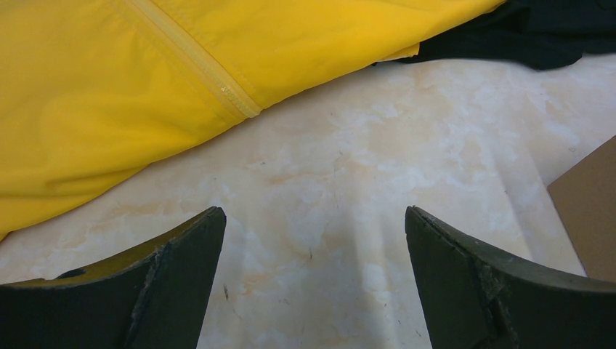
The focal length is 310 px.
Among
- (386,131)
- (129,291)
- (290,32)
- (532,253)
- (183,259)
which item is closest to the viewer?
(129,291)

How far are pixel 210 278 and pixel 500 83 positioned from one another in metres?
0.262

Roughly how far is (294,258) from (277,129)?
103 millimetres

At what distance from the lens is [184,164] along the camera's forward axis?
0.772ft

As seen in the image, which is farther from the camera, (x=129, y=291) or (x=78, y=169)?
(x=78, y=169)

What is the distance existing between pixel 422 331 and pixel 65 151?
0.243m

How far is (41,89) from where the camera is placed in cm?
21.6

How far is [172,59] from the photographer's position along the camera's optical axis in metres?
0.211

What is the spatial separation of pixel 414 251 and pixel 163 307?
99 millimetres

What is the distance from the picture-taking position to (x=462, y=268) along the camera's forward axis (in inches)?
3.65

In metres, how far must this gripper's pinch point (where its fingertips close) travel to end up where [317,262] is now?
0.058

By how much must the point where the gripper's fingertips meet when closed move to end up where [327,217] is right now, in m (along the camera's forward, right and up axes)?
(0.059, 0.010, -0.009)

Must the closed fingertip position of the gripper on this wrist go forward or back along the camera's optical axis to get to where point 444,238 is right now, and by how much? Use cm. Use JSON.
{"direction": "back", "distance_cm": 4.5}

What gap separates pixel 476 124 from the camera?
9.36 inches

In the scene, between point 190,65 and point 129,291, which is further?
point 190,65

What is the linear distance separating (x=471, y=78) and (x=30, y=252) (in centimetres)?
35.2

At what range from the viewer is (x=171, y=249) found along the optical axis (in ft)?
0.312

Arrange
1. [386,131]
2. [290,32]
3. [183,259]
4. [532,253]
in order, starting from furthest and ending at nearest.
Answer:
[386,131] > [290,32] > [532,253] > [183,259]

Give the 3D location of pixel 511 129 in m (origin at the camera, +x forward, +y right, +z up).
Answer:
(0.234, 0.149, 0.034)

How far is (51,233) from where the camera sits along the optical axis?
0.705ft

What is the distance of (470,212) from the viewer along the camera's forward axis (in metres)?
0.205

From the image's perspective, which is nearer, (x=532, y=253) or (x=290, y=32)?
(x=532, y=253)

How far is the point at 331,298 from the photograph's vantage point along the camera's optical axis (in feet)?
0.605

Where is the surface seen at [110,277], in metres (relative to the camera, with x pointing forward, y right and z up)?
(0.069, -0.045, -0.023)

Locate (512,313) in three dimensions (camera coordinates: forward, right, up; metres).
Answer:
(0.069, 0.045, -0.031)

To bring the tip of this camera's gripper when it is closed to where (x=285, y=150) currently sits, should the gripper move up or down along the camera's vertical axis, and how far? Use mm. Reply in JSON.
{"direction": "up", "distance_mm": 37}
